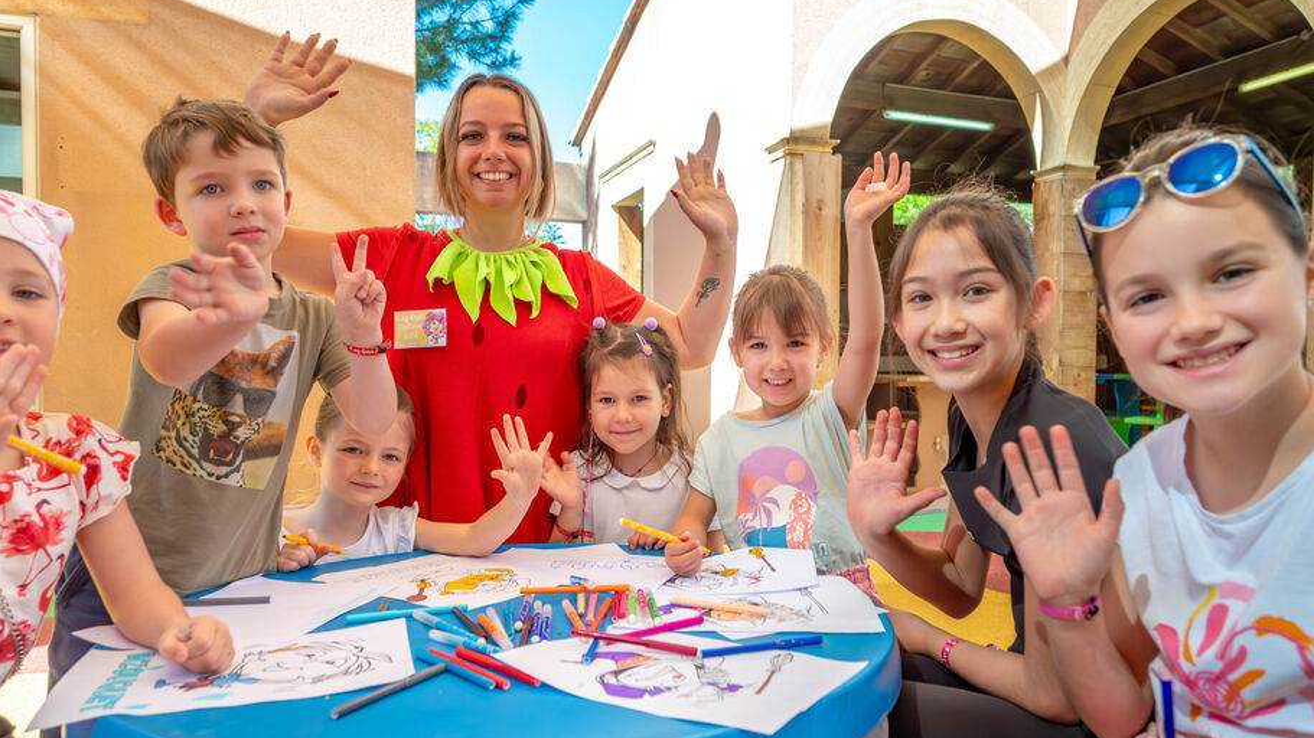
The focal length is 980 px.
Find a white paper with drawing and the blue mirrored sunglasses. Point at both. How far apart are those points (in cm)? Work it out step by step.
White paper with drawing: pixel (238, 681), depth ≈ 70.0 cm
Blue mirrored sunglasses: pixel (1180, 182), depth ≈ 70.1 cm
Gap in the image plane ≈ 76.3 cm
Depth gap = 70.1 - 70.0 = 0.1 cm
Distance = √(gap in the image plane² + depth gap²) = √(76.3² + 0.1²) = 76.3 cm
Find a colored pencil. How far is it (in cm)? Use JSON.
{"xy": [10, 438], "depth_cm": 74.1}
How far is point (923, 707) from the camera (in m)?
0.861
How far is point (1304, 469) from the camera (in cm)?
67.8
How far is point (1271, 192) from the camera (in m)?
0.684
